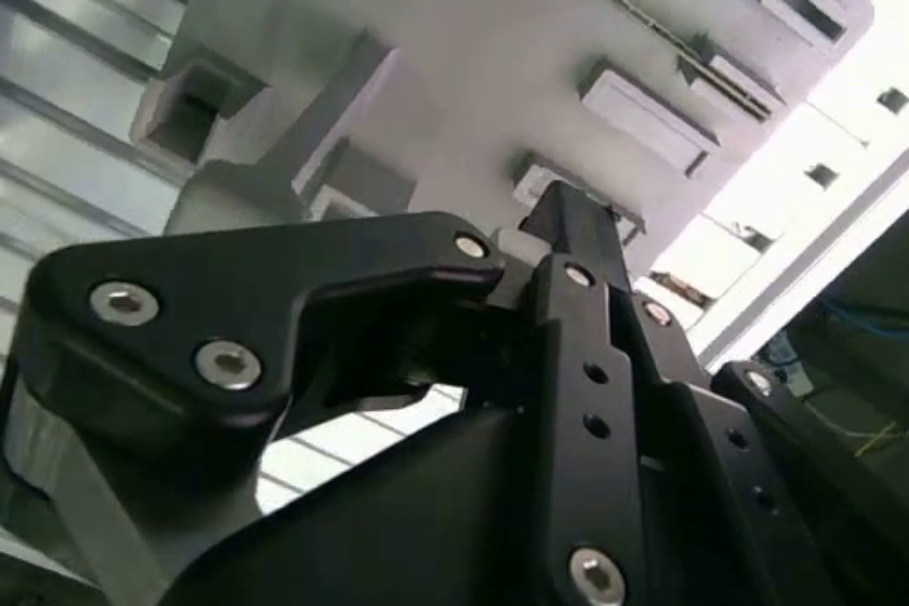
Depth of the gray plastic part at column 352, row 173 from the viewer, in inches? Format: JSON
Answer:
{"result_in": 11.2}
